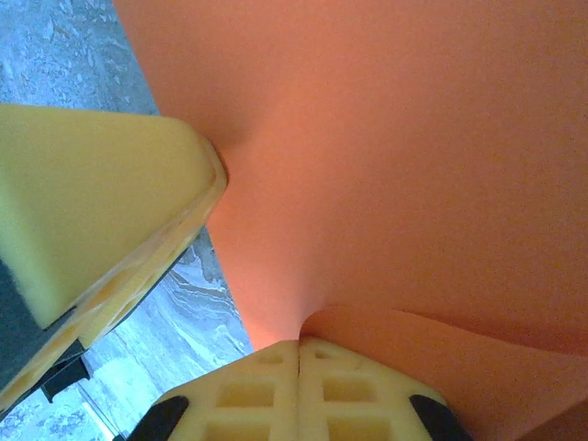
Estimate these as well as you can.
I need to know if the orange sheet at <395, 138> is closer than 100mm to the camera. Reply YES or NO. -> YES.
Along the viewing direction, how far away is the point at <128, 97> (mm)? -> 112
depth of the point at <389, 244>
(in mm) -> 65
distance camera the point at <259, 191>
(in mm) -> 85
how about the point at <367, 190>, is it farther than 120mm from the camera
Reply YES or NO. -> NO.
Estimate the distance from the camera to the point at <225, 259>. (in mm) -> 107
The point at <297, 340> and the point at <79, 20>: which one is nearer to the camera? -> point at <297, 340>
